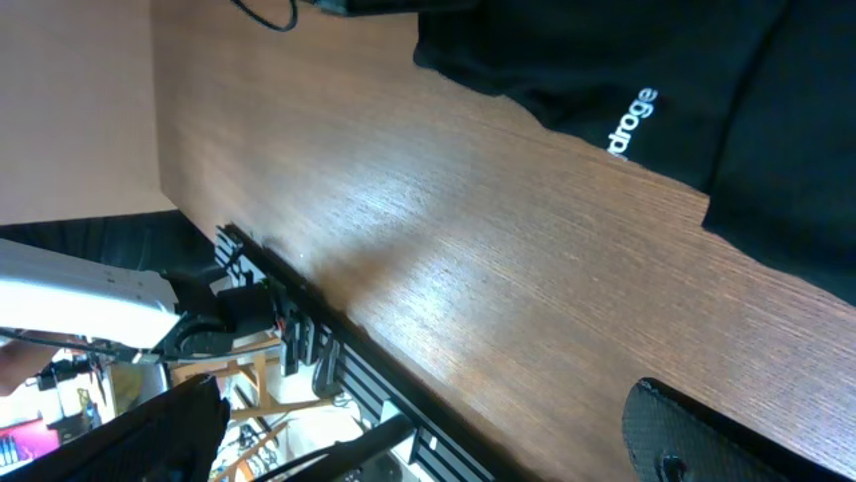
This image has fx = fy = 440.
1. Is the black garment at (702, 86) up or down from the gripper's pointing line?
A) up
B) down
A
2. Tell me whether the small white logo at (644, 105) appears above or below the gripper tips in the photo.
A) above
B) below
A
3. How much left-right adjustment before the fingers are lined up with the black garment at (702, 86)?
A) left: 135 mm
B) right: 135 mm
B
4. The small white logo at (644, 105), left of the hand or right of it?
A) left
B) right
B
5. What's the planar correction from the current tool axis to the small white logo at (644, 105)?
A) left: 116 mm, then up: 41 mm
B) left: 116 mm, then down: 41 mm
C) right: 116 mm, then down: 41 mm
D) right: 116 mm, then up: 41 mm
D
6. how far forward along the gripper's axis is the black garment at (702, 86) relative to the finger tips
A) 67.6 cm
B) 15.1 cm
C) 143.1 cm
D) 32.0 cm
B
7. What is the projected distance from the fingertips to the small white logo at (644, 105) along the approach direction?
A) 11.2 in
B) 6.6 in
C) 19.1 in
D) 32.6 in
B
